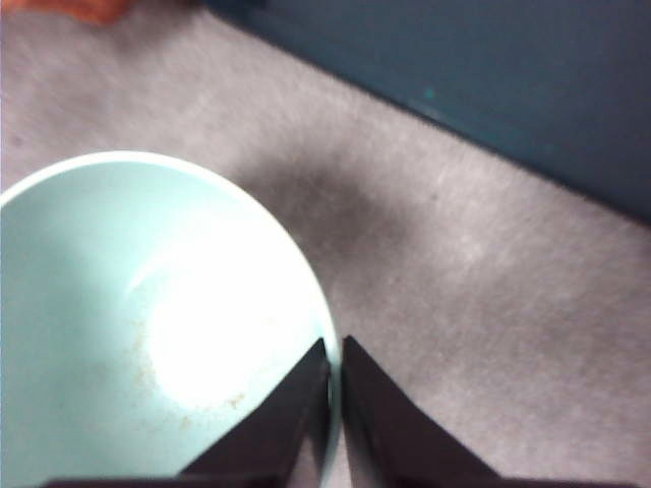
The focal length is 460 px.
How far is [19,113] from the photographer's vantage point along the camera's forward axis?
0.222 meters

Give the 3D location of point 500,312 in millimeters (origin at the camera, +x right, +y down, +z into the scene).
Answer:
(61, 26, 168)

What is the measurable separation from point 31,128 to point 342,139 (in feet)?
0.498

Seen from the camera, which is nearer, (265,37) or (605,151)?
(605,151)

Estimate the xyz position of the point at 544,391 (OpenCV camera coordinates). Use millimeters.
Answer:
(74, 52, 161)

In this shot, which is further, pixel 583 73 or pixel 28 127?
pixel 28 127

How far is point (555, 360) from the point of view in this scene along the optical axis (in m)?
0.162

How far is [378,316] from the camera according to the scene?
0.176 metres

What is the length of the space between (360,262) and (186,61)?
0.401 ft

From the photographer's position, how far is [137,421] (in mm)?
164

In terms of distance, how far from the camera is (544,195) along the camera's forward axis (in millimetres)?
171

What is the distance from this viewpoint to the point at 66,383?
156 mm

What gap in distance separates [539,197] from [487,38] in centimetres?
6.6

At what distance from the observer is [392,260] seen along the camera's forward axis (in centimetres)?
17.8

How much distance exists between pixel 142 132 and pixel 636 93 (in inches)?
7.86

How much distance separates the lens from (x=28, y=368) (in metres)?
0.147

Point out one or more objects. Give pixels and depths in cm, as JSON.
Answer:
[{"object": "empty bowl", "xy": [121, 334], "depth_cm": 17.0}]

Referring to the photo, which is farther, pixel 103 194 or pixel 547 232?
pixel 547 232
